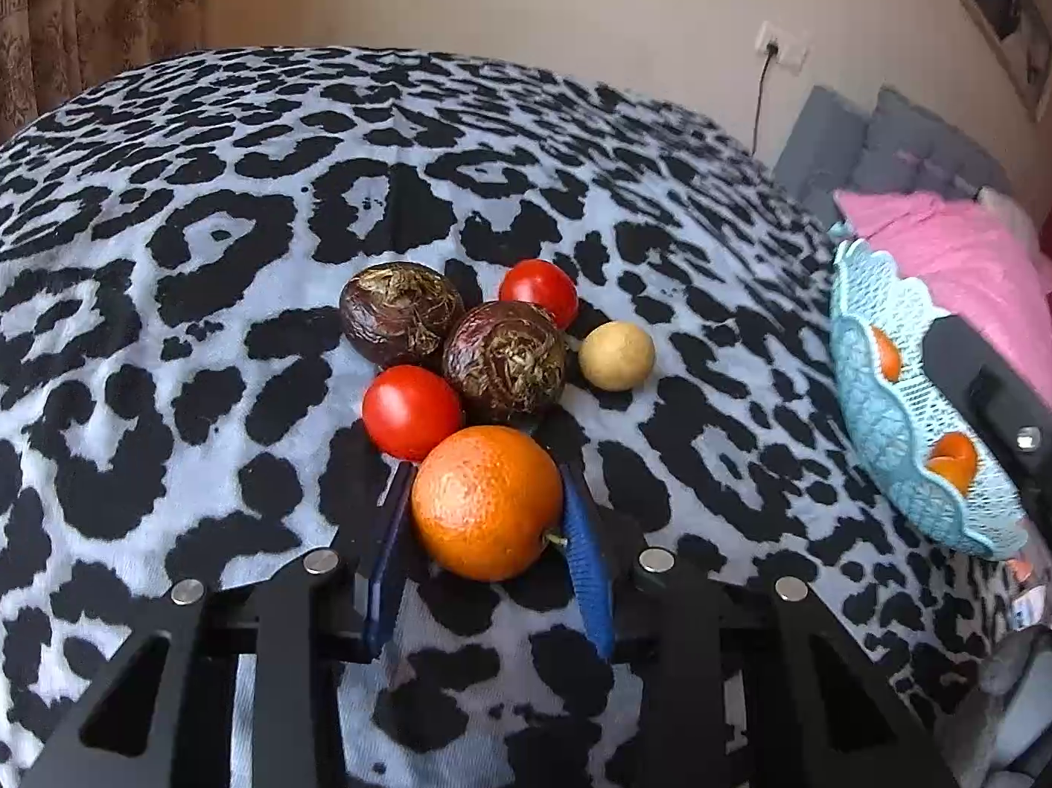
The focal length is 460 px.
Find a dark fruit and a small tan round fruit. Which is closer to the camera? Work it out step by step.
Dark fruit: pixel (507, 354), depth ≈ 13.4 cm
Small tan round fruit: pixel (619, 351), depth ≈ 15.5 cm
Depths: 13.4 < 15.5
Closer to the camera: dark fruit
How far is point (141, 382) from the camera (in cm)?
12.2
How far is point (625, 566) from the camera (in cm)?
7.7
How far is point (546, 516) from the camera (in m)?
0.102
